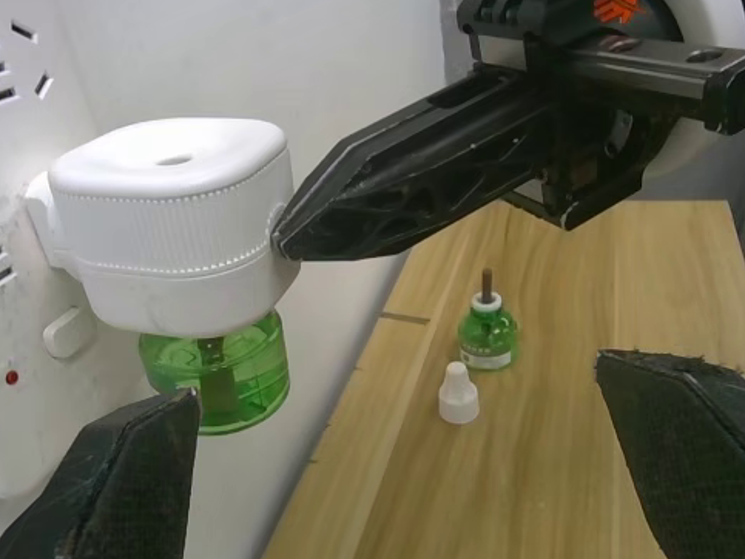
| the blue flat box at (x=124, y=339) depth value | not found |
| pixel of the small white cap | (x=458, y=394) |
| can see the mosquito repellent heater | yes |
